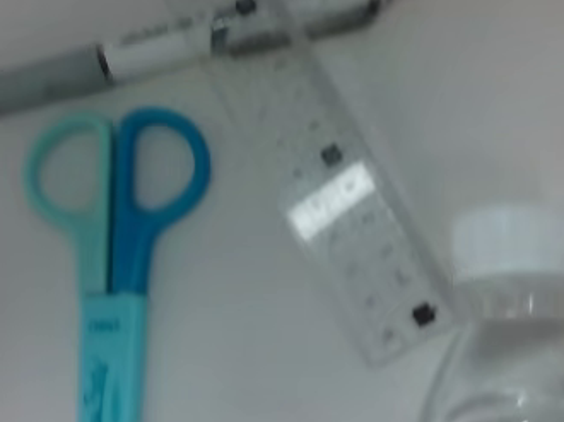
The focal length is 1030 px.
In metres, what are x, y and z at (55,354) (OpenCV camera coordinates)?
(-0.062, 0.039, 0.283)

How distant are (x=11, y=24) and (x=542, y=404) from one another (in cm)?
18.8

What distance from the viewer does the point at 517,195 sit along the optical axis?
0.899ft

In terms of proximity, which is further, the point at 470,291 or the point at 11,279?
the point at 11,279

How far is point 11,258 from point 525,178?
5.64 inches

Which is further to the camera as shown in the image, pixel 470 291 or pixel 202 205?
pixel 202 205

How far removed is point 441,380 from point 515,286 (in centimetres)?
3.0

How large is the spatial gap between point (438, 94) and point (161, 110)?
78 millimetres

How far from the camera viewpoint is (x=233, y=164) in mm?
288

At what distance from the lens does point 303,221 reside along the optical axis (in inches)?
11.03

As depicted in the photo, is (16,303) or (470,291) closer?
(470,291)

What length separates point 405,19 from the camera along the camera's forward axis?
291 mm

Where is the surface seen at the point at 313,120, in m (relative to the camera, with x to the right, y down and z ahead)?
(0.009, -0.025, 0.286)

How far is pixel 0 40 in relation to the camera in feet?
1.01

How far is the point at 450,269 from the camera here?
0.27 meters

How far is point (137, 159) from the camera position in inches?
11.52

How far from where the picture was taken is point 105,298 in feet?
0.91

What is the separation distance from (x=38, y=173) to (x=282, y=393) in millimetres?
95

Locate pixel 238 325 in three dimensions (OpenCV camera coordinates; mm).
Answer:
(-12, 31, 277)

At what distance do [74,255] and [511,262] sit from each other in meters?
0.12

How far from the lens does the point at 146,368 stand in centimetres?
27.8
